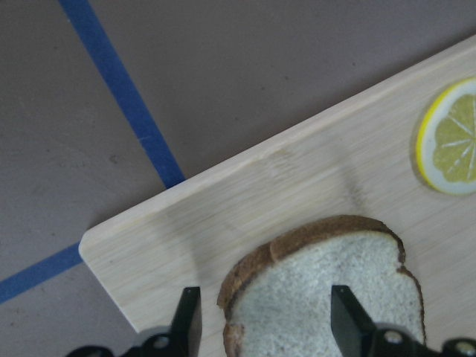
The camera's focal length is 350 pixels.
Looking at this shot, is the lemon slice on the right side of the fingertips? yes
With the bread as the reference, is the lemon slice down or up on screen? up
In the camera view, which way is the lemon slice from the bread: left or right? right
